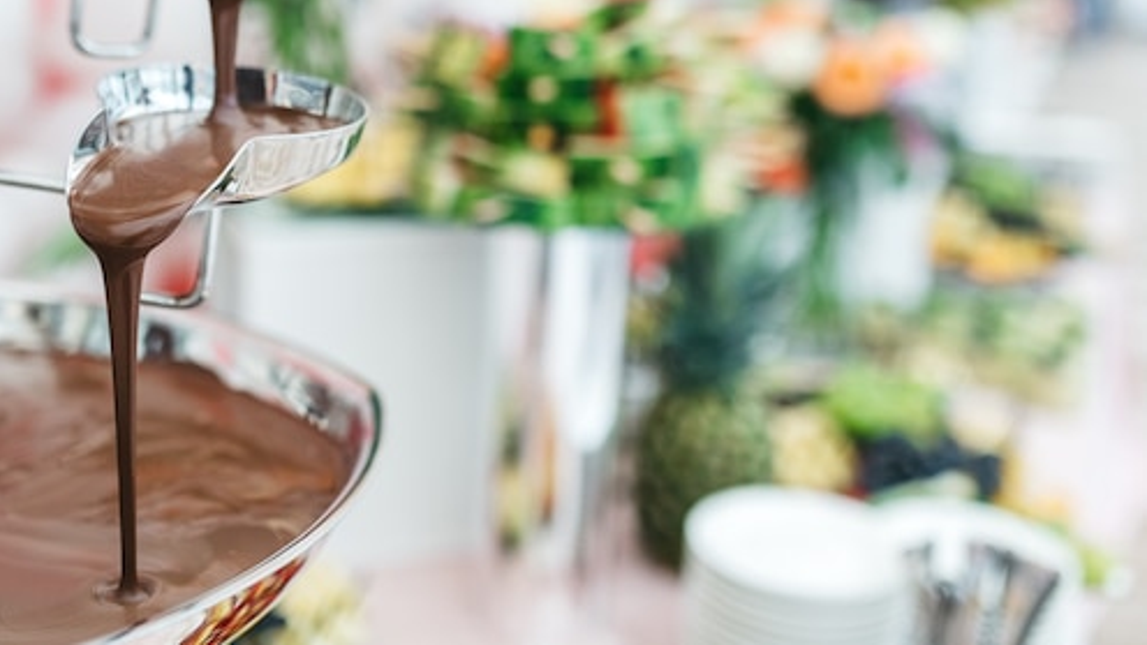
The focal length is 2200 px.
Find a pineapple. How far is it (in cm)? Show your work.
Location: (708, 377)
Edge pixels: (667, 562), (759, 202)
Size in pixels = √((759 − 667)² + (562 − 202)²) = 372 px
Actual size ≈ 31.9 cm
Distance = focal length × actual size / size in pixels = 2200 × 31.9 / 372 = 188.7 cm
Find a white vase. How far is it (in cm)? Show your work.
Location: (889, 234)
Edge pixels: (868, 306), (912, 158)
Size in pixels = √((912 − 868)² + (306 − 158)²) = 154 px
Actual size ≈ 16.5 cm
Distance = focal length × actual size / size in pixels = 2200 × 16.5 / 154 = 235.7 cm
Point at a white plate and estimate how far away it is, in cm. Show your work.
Location: (794, 546)
Edge pixels: (685, 525), (903, 565)
Size in pixels = √((903 − 685)² + (565 − 525)²) = 222 px
Actual size ≈ 16.2 cm
Distance = focal length × actual size / size in pixels = 2200 × 16.2 / 222 = 160.5 cm
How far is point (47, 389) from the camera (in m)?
1.22
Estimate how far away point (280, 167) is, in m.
1.00
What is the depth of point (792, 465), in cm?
189.1
